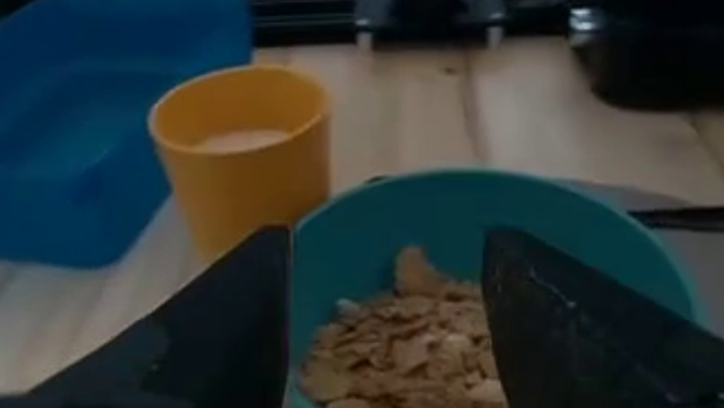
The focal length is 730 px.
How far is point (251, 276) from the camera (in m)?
0.087
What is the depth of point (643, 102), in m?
0.492
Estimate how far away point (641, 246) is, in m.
0.270
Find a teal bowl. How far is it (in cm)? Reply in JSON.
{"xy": [431, 208], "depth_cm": 32.0}
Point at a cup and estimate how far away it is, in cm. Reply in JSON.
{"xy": [242, 120], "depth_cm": 35.0}
